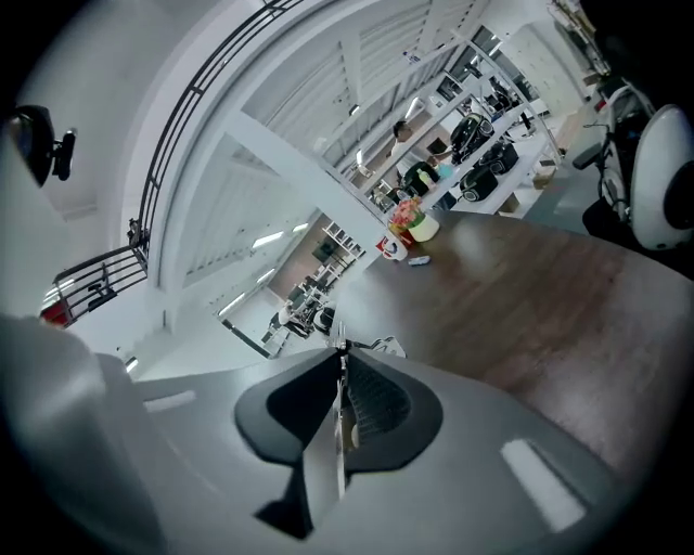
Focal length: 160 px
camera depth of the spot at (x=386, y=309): 53.5 centimeters.
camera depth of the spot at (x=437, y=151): 366.5 centimeters.
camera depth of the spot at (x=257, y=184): 213.9 centimeters.
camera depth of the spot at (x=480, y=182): 105.8 centimeters.
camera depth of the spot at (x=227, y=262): 280.8 centimeters.
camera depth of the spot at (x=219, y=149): 93.4 centimeters.
